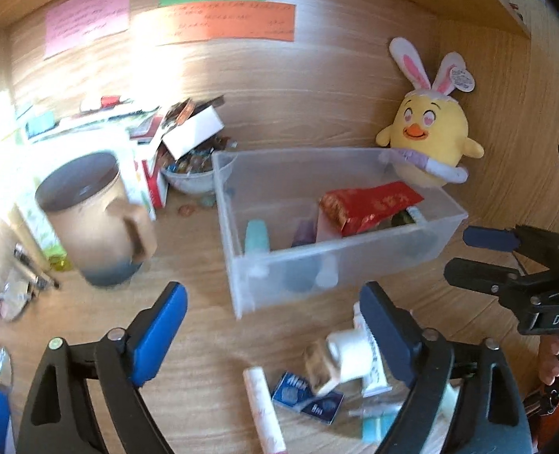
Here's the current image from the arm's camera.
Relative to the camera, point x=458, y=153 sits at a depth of 29.9 centimeters.
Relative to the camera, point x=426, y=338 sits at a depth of 6.5 centimeters.
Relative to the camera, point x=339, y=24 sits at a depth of 27.0 centimeters.
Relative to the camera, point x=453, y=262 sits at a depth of 12.5 centimeters.
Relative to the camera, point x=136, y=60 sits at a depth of 22.8 centimeters.
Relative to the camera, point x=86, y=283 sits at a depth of 19.5 centimeters.
